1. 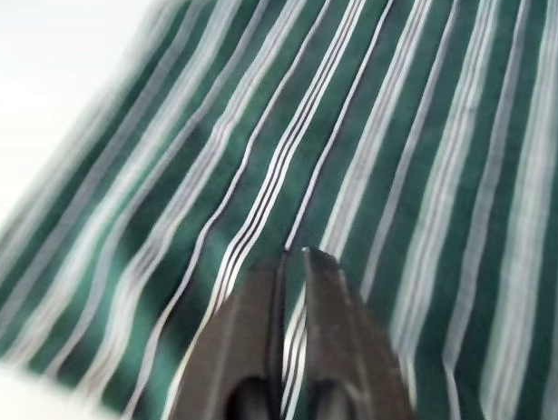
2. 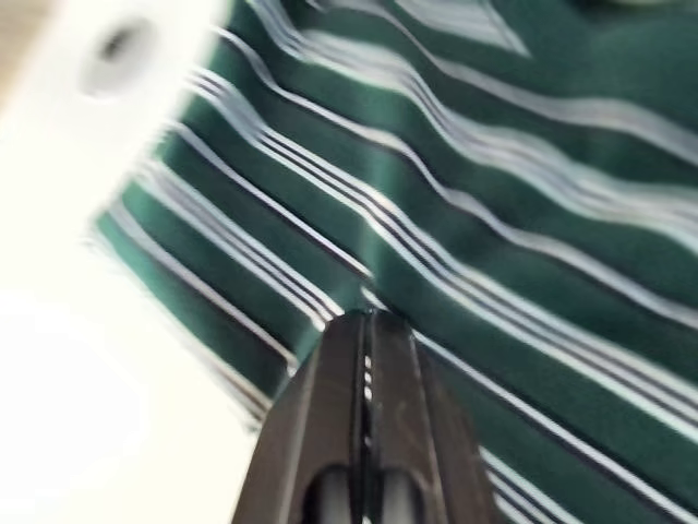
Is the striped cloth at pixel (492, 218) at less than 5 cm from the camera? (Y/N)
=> N
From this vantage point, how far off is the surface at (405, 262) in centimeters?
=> 8.6 cm
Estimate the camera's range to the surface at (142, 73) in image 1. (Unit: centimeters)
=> 18.3 cm
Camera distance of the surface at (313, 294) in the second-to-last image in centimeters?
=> 6.3 cm
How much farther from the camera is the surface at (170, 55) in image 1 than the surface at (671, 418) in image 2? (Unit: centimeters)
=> 12.5 cm
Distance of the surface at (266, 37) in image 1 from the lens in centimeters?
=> 18.8 cm
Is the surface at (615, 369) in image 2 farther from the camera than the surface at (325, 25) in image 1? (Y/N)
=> N
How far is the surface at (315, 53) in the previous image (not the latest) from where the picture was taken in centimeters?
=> 17.9 cm
